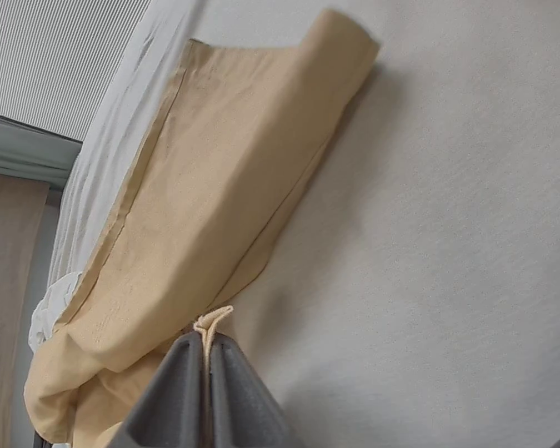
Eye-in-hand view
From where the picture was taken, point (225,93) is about 19.1 centimeters away.
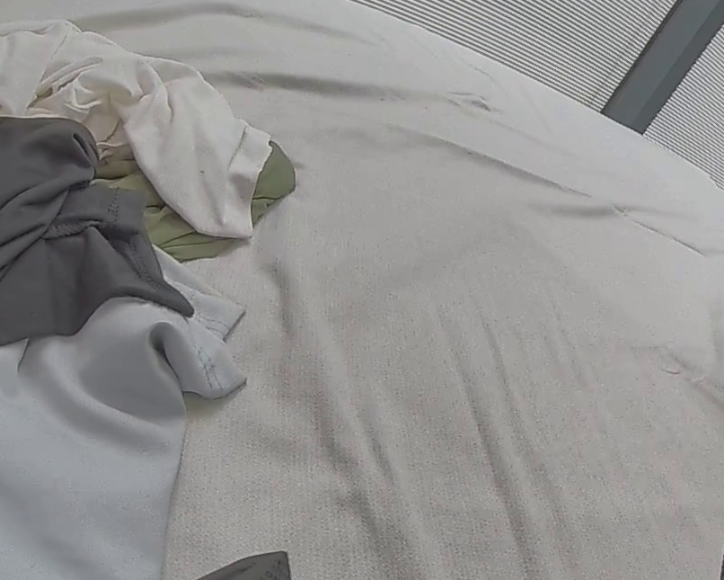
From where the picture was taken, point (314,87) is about 53.7 centimeters away.
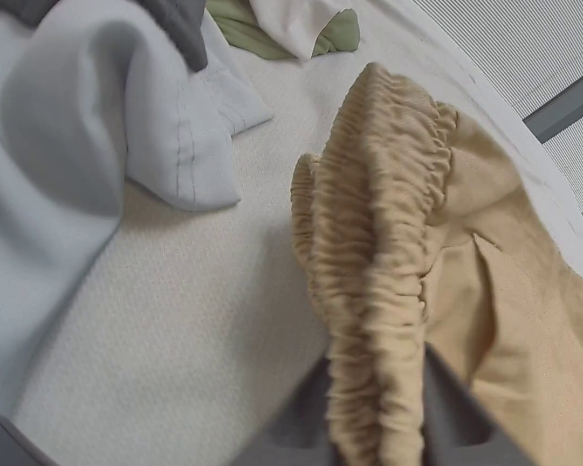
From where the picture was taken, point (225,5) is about 12.7 centimeters away.
